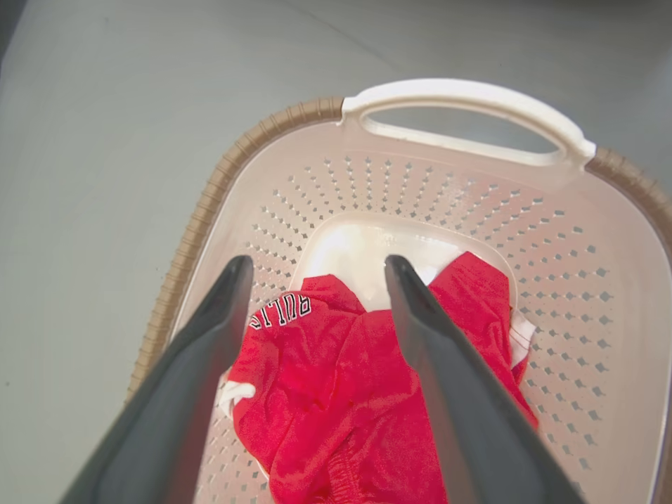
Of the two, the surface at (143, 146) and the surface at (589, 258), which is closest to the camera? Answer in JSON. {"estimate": "surface at (589, 258)"}
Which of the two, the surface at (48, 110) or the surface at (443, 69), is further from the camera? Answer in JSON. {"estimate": "surface at (48, 110)"}
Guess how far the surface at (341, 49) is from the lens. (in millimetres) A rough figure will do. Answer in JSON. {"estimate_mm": 348}
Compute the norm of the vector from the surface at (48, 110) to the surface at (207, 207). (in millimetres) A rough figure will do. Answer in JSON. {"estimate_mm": 383}
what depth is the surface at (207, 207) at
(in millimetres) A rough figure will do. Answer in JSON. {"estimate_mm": 177}
